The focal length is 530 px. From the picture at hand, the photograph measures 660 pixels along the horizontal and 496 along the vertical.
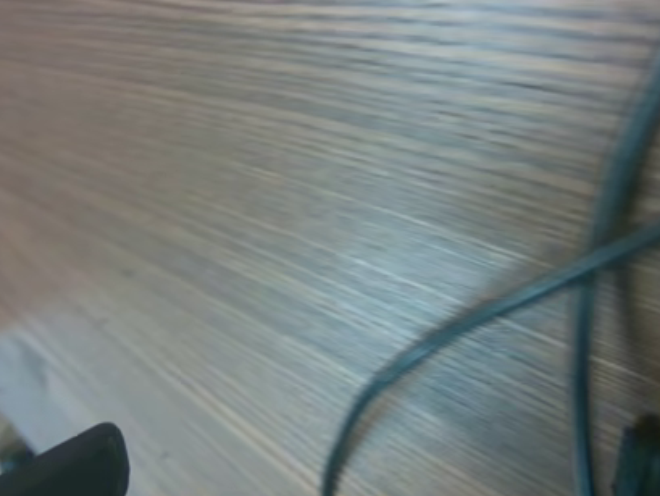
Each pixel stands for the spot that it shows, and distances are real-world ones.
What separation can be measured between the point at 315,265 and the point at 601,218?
0.075 meters

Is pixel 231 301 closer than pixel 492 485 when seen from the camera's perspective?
No

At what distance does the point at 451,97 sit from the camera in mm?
97

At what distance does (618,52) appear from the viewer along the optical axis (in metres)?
0.075

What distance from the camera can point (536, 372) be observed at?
0.103 m

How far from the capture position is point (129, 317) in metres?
0.240

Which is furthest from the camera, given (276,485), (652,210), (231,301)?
(276,485)

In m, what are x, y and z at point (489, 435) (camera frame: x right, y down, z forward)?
(0.037, 0.043, 0.117)

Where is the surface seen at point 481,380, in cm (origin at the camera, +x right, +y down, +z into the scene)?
(3.4, 3.0, 11.3)

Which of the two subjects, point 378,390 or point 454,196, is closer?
point 454,196

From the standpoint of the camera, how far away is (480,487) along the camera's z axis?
0.125m

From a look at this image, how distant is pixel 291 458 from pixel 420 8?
0.491 feet

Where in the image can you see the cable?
[581,374]

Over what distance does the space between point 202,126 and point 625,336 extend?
122 millimetres

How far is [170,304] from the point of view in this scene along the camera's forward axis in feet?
0.680

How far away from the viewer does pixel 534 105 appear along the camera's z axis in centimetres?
8.7

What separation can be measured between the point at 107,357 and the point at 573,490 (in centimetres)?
24.0

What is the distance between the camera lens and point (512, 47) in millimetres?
86
